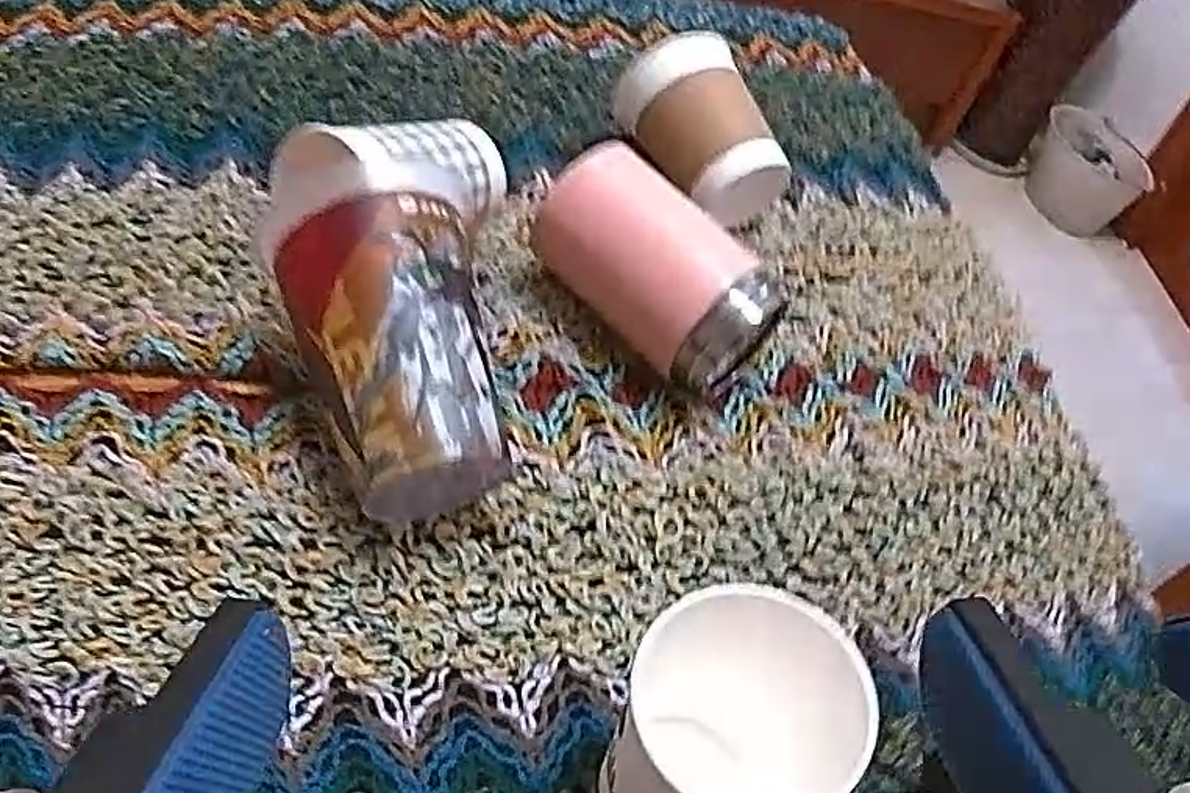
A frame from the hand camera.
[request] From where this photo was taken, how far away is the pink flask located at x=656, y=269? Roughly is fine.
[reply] approx. 41 cm
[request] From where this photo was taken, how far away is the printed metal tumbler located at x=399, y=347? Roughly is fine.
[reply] approx. 33 cm
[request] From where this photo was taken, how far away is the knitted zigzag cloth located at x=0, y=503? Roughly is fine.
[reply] approx. 32 cm
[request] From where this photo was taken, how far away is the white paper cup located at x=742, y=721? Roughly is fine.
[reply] approx. 28 cm
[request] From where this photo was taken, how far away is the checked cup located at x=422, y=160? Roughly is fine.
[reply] approx. 37 cm
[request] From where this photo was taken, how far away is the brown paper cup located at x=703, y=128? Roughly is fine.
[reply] approx. 48 cm
